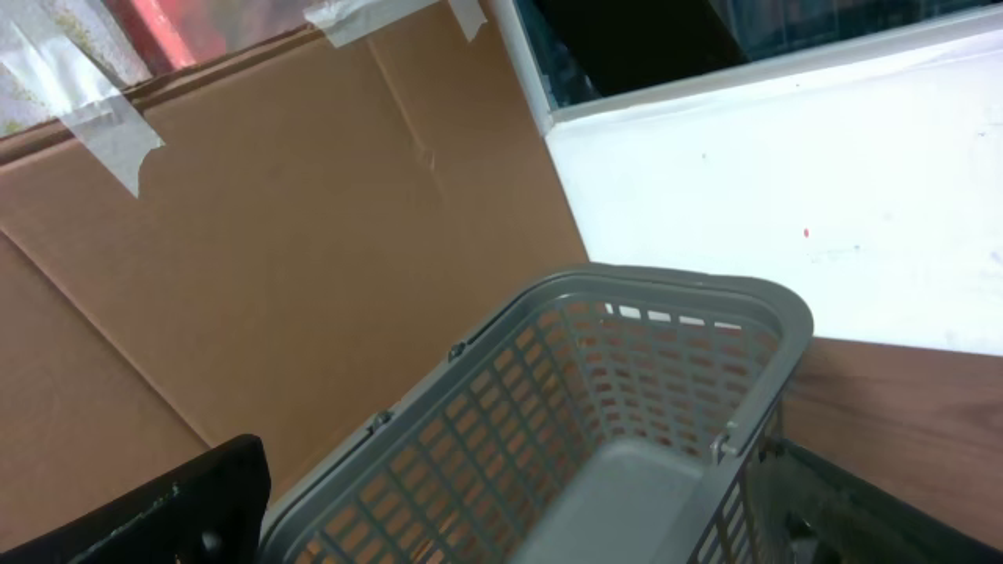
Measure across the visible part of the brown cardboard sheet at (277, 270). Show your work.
Actual span ≈ 59.2 cm
Opposite edges: (111, 342), (545, 155)
Span in pixels = √((545 - 111)² + (342 - 155)²) = 473 px
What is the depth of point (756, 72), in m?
0.59
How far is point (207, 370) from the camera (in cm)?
47.9
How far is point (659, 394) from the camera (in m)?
0.56
